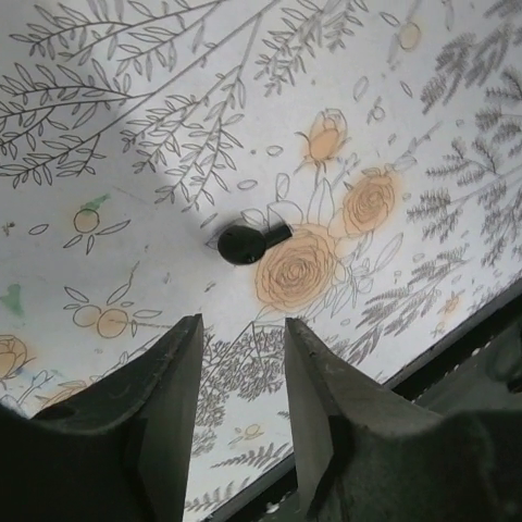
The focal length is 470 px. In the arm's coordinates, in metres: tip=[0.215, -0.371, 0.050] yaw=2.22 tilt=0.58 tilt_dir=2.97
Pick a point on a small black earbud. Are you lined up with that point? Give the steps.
Small black earbud: pixel (244, 244)
Going straight down, the gripper lands at: (199, 273)
Gap right in the image ≈ 0.016 m
Gap up in the image ≈ 0.013 m
Image right, in the arm's axes = (cos(yaw), sin(yaw)) = (cos(2.22), sin(2.22)) = (-0.605, 0.797)
Image up, in the arm's axes = (-sin(yaw), cos(yaw)) = (-0.797, -0.605)
Move = gap right × image right + gap up × image up = 0.016 × (-0.605, 0.797) + 0.013 × (-0.797, -0.605) = (-0.020, 0.005) m
New position = tip + move = (0.215, -0.371) + (-0.020, 0.005) = (0.195, -0.366) m
Length of the move = √((-0.020)² + 0.005²) = 0.021 m
Lined up (within 0.02 m)? 0.021 ≥ 0.02, so no
